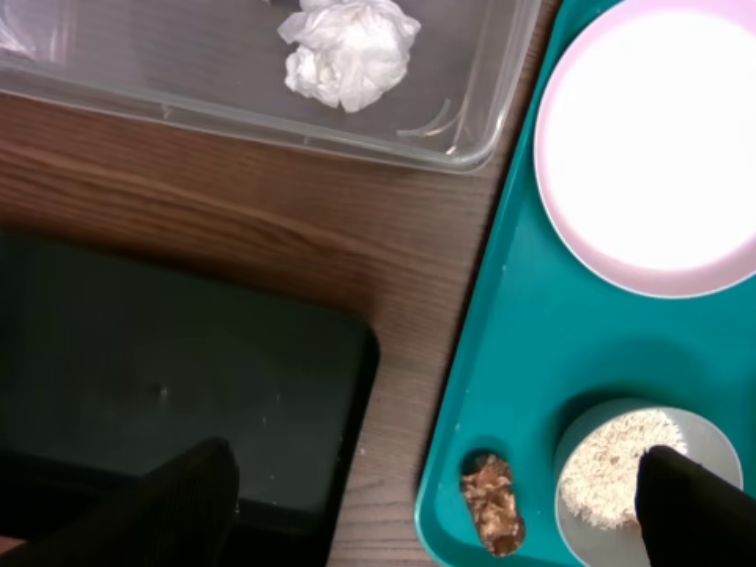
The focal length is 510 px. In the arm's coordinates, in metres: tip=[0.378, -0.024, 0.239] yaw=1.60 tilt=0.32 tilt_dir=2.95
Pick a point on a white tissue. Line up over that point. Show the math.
White tissue: at (355, 33)
Going straight down, the gripper lands at: (408, 284)
Error right in the image ~ -0.031 m
Error up in the image ~ 0.142 m
Image right, in the arm's axes = (cos(yaw), sin(yaw)) = (cos(1.60), sin(1.60)) = (-0.029, 1.000)
Image up, in the arm's axes = (-sin(yaw), cos(yaw)) = (-1.000, -0.029)
Move = error right * image right + error up * image up = -0.031 * (-0.029, 1.000) + 0.142 * (-1.000, -0.029) = (-0.141, -0.035) m
New position = tip + move = (0.378, -0.024) + (-0.141, -0.035) = (0.237, -0.059) m
Length of the move = sqrt((-0.141)**2 + (-0.035)**2) = 0.145 m
Lined up before the move (within 0.02 m)? 0.145 >= 0.02, so no
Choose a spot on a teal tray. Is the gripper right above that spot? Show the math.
Teal tray: at (572, 344)
Going straight down, the gripper lands at: (408, 284)
Error right in the image ~ 0.111 m
Error up in the image ~ -0.039 m
Image right, in the arm's axes = (cos(yaw), sin(yaw)) = (cos(1.60), sin(1.60)) = (-0.029, 1.000)
Image up, in the arm's axes = (-sin(yaw), cos(yaw)) = (-1.000, -0.029)
Move = error right * image right + error up * image up = 0.111 * (-0.029, 1.000) + (-0.039) * (-1.000, -0.029) = (0.036, 0.112) m
New position = tip + move = (0.378, -0.024) + (0.036, 0.112) = (0.414, 0.088) m
Length of the move = sqrt(0.036**2 + 0.112**2) = 0.118 m
Lined up (within 0.02 m)? 0.118 >= 0.02, so no
